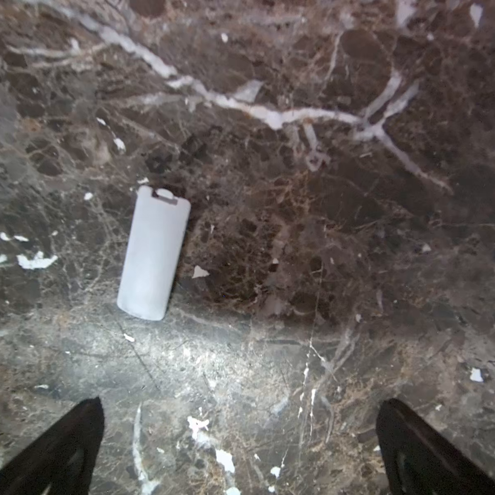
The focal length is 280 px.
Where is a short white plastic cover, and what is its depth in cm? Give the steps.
Location: (154, 253)
Opposite edges: (139, 318), (166, 189)
Size in the image = √((166 − 139)² + (318 − 189)²) = 132 px
Physical size ≈ 6.2 cm
Distance from the camera = focal length × physical size / size in the image = 280 × 6.2 / 132 = 13.2 cm
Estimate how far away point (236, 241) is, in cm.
13.8
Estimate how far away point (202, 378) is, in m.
0.149
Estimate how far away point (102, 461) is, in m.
0.158
